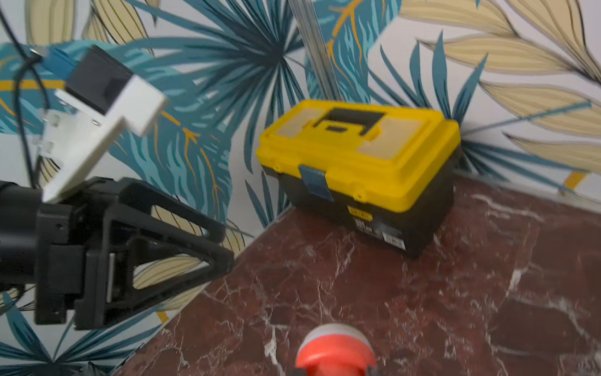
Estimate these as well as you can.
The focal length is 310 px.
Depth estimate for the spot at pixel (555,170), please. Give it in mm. Maybe 473 mm.
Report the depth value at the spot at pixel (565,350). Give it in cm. It's roughly 32.2 cm from the lens.
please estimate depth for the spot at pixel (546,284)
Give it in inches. The depth is 15.0 in.
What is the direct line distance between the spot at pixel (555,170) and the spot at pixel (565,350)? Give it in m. Around 0.279 m, point to point.
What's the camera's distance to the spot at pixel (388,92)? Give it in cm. Depth: 66.4 cm.
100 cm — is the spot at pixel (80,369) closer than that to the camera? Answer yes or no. yes
